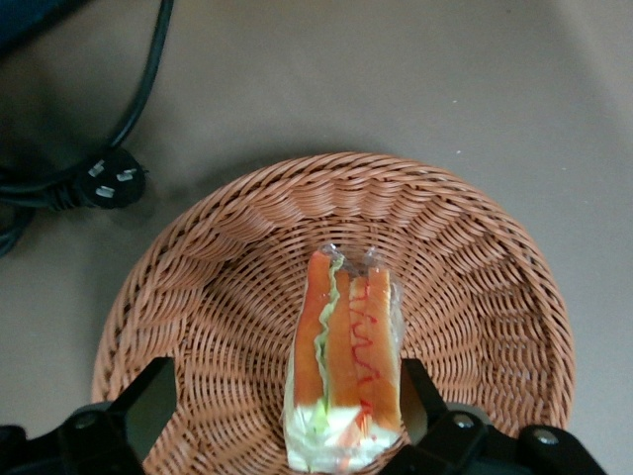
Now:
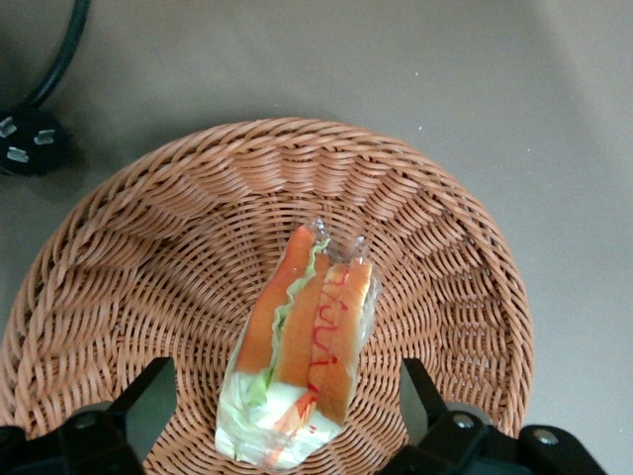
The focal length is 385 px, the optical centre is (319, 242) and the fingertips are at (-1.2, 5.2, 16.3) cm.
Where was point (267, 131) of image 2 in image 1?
[324, 165]
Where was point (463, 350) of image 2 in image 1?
[504, 362]
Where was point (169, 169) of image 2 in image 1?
[238, 202]
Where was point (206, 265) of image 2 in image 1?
[264, 285]
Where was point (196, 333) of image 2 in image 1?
[255, 347]
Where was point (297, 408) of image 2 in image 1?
[355, 422]
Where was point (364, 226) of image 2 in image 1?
[407, 245]
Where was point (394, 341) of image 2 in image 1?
[437, 354]
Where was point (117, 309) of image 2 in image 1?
[185, 325]
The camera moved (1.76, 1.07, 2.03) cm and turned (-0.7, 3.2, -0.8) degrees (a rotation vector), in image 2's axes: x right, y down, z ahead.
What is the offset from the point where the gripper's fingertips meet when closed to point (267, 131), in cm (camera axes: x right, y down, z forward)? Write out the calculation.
Same point in image 1: (324, 165)
Lens distortion: small
Corrected for the turn = (324, 165) rotated by (0.7, -3.2, 0.8) degrees = (304, 160)
Parallax in x = 304 - 267 = 37 px
Pixels from centre = 304 - 319 = -15 px
Depth = (focal length × move right - pixels from centre × move ahead) / parallax = (385 × 1.76 - (-15) × 2.03) / 37 = (677.6 - (-30.45)) / 37 = 708.05 / 37 = 19.1 cm
Right of the camera = (x - centre x) × depth / focal length = (267 - 319) × 19.1 / 385 = -2.6 cm
Down from the camera = (y - centre y) × depth / focal length = (131 - 242) × 19.1 / 385 = -5.5 cm
From the fingertips = (right, down, depth) - fingertips = (-2.6, -5.5, 19.1) - (-1.2, 5.2, 16.3) = (-1.4, -10.7, 2.8) cm
Between the fingers? no
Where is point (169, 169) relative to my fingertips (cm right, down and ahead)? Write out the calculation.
Same point in image 1: (238, 202)
Lens distortion: small
Corrected for the turn = (238, 202) rotated by (0.7, -3.2, 0.8) degrees = (216, 195)
Parallax in x = 216 - 169 = 47 px
Pixels from centre = 216 - 319 = -103 px
Depth = (focal length × move right - pixels from centre × move ahead) / parallax = (385 × 1.76 - (-103) × 2.03) / 47 = (677.6 - (-209.09)) / 47 = 886.69 / 47 = 18.9 cm
Right of the camera = (x - centre x) × depth / focal length = (169 - 319) × 18.9 / 385 = -7.4 cm
Down from the camera = (y - centre y) × depth / focal length = (169 - 242) × 18.9 / 385 = -3.6 cm
From the fingertips = (right, down, depth) - fingertips = (-7.4, -3.6, 18.9) - (-1.2, 5.2, 16.3) = (-6.2, -8.8, 2.6) cm
Between the fingers? no
